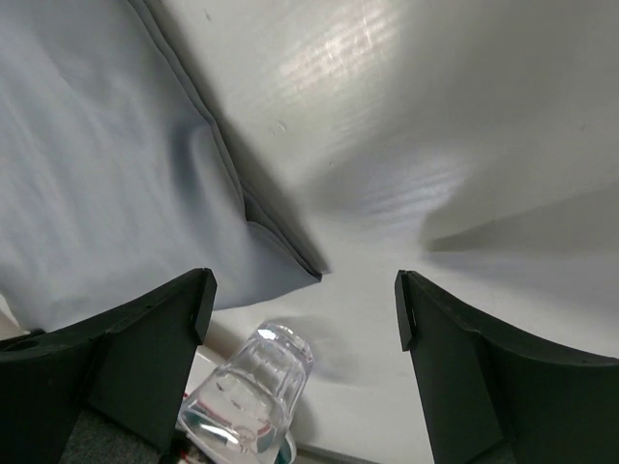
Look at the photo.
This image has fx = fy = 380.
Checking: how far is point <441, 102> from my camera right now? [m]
0.12 m
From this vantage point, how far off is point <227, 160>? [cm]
17 cm
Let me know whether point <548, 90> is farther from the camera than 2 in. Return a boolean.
True
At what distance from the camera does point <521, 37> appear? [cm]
10 cm
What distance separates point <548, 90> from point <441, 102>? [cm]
3 cm
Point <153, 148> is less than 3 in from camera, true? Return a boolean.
False
